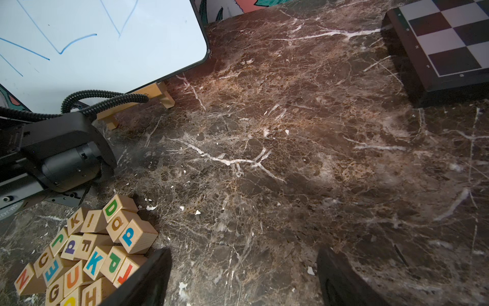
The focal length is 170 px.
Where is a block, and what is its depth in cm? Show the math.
Location: (140, 234)
Edge pixels: (126, 228), (150, 246)
Size in the image = sqrt((150 - 126)^2 + (246 - 228)^2) = 30 px
Physical size: about 3.9 cm
Distance from the camera = focal length * physical size / size in the image = 170 * 3.9 / 30 = 22.1 cm
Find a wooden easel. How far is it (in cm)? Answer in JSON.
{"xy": [153, 90], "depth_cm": 31.1}
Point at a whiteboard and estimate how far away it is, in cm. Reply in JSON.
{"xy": [73, 46], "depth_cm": 28.9}
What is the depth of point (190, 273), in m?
0.21
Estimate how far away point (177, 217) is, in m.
0.24
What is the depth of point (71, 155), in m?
0.19
